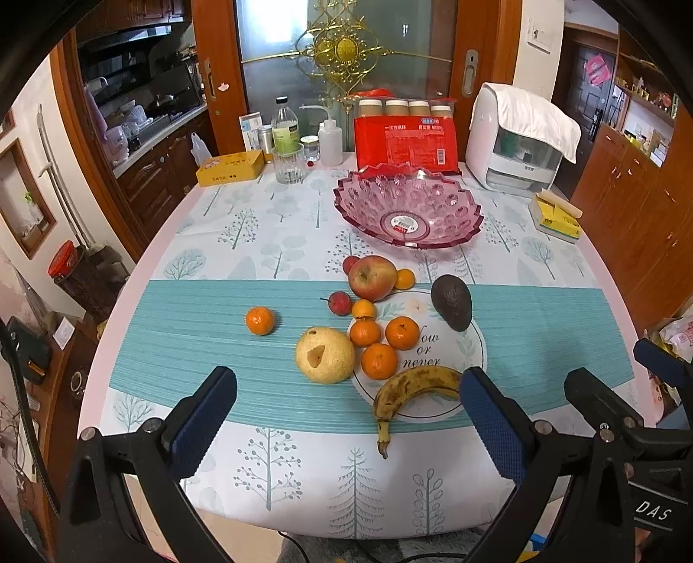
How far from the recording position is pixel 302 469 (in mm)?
258

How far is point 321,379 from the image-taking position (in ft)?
0.96

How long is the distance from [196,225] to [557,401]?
774mm

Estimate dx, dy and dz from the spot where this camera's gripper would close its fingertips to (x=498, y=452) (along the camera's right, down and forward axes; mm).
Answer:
(54, 20, -61)

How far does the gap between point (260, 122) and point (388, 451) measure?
2.780ft

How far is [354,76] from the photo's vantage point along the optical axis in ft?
1.84

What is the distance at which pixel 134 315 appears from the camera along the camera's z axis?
382 millimetres

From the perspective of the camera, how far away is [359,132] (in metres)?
0.54

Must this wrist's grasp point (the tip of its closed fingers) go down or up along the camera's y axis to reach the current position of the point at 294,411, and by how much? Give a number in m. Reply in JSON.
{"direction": "down", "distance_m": 0.110}

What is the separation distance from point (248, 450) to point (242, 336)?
16.2 cm

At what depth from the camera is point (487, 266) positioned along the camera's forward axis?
0.44 meters

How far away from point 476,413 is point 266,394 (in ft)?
0.93

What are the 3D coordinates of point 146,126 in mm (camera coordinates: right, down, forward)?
(-1203, -1012, 1027)

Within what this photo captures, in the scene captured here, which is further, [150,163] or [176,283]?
[150,163]

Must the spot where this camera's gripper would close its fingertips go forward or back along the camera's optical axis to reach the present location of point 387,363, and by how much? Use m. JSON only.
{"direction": "forward", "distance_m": 0.176}

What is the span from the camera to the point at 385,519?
0.715ft

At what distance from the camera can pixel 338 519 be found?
21.9 centimetres

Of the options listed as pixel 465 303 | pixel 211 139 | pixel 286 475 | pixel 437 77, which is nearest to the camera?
pixel 286 475

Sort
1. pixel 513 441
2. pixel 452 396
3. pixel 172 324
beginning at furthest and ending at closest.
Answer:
1. pixel 172 324
2. pixel 452 396
3. pixel 513 441

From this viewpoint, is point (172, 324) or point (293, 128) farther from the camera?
point (293, 128)

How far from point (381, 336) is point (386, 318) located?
0.102 feet

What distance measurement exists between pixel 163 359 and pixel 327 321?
26.8 cm

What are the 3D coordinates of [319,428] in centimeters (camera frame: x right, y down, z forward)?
(-3.0, 16.1, 28.9)

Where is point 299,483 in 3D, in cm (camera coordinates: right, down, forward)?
(-5.2, 21.9, 24.7)

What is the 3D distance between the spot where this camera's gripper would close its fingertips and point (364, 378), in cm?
21.1

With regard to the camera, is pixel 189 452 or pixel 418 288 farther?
pixel 418 288

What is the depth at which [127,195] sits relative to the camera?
98.1 centimetres
